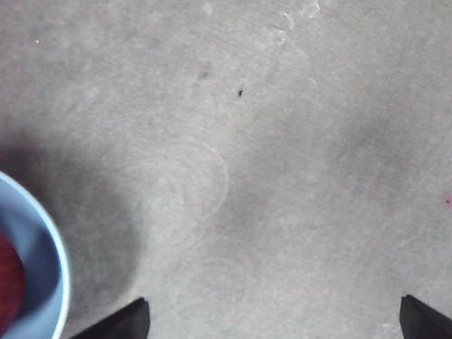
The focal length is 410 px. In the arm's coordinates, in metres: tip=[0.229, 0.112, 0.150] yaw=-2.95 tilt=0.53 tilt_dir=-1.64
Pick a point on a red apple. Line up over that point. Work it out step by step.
Red apple: pixel (1, 271)
Going straight down, the gripper lands at: (244, 287)
Offset right in the image ≈ -0.114 m
Offset up in the image ≈ 0.009 m
Image right, in the arm's axes = (cos(yaw), sin(yaw)) = (cos(-2.95), sin(-2.95)) = (-0.982, -0.190)
Image up, in the arm's axes = (-sin(yaw), cos(yaw)) = (0.190, -0.982)
Move = offset right * image right + offset up * image up = -0.114 * (-0.982, -0.190) + 0.009 * (0.190, -0.982) = (0.114, 0.013) m
New position = tip + move = (0.229, 0.112) + (0.114, 0.013) = (0.343, 0.125) m
Distance to move = sqrt(0.114^2 + 0.013^2) = 0.115 m
Lined up to begin with (within 0.02 m)? 0.115 >= 0.02, so no
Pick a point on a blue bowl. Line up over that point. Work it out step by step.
Blue bowl: pixel (7, 206)
Going straight down, the gripper lands at: (244, 287)
Offset right in the image ≈ -0.125 m
Offset up in the image ≈ 0.043 m
Image right, in the arm's axes = (cos(yaw), sin(yaw)) = (cos(-2.95), sin(-2.95)) = (-0.982, -0.190)
Image up, in the arm's axes = (-sin(yaw), cos(yaw)) = (0.190, -0.982)
Move = offset right * image right + offset up * image up = -0.125 * (-0.982, -0.190) + 0.043 * (0.190, -0.982) = (0.131, -0.018) m
New position = tip + move = (0.229, 0.112) + (0.131, -0.018) = (0.360, 0.094) m
Distance to move = sqrt(0.131^2 + (-0.018)^2) = 0.132 m
Lined up to begin with (within 0.02 m)? 0.132 >= 0.02, so no
